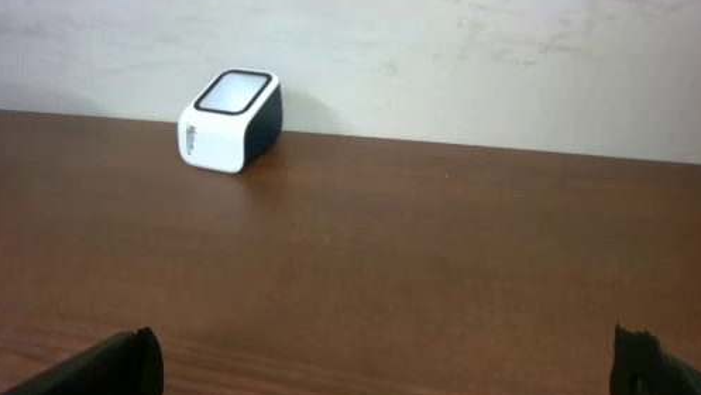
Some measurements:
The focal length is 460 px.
Input: how much farther is the spot at column 162, row 43 compared to the white wall @ column 492, row 26
Give it in centimeters. No need to be exact.
Output: 10
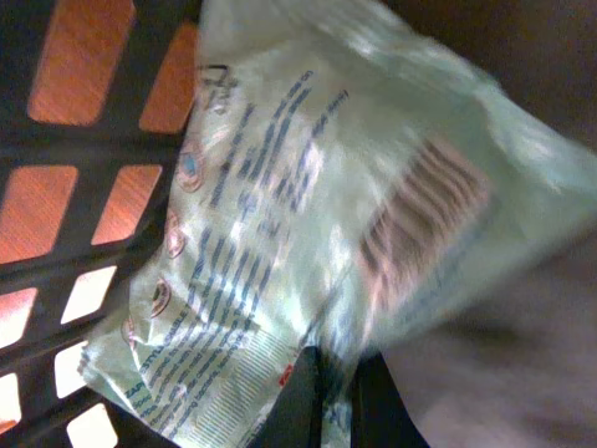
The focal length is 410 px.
Input: how much farther is the spot at column 80, row 208 compared to the spot at column 353, row 24
Give it in centimeters. No need to be exact.
Output: 3
